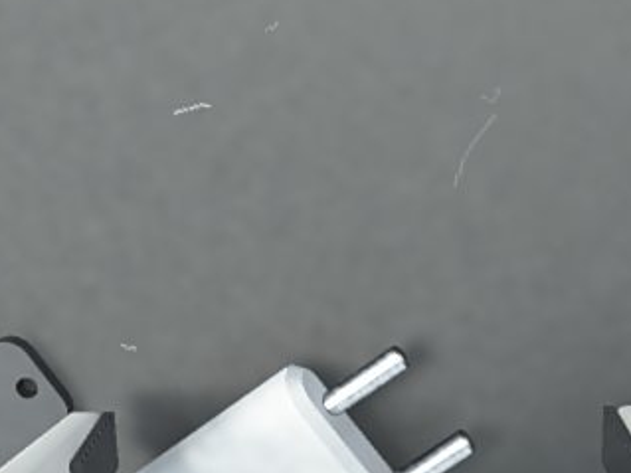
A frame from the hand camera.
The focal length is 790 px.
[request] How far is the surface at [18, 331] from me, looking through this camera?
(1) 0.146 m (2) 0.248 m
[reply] 1
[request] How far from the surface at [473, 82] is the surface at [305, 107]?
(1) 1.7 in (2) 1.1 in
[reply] 2
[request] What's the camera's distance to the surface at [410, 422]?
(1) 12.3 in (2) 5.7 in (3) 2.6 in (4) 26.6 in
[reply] 2
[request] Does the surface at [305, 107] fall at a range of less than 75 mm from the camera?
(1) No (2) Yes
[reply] 1
